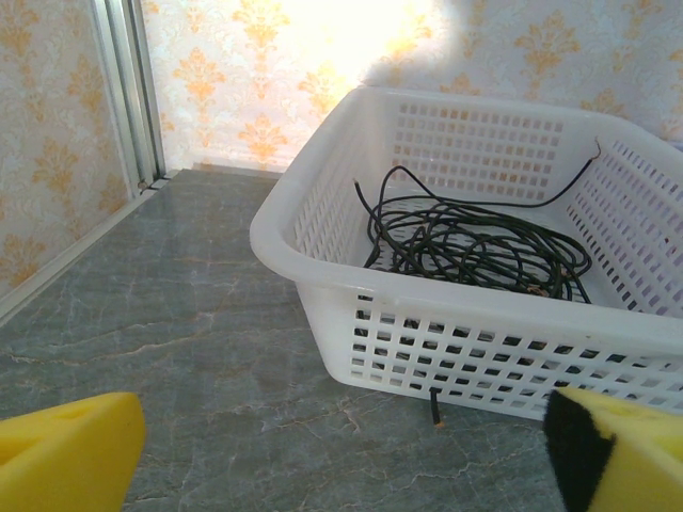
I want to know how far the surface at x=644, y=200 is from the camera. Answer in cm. The camera is 31.5 cm from the surface at x=644, y=200.
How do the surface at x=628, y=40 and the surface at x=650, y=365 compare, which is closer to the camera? It's the surface at x=650, y=365.
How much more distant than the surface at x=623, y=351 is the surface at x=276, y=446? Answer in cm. The surface at x=276, y=446 is 5.6 cm farther back.
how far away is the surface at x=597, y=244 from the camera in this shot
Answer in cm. About 35.2 cm.
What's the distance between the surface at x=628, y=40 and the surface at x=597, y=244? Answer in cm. approx 20.6 cm
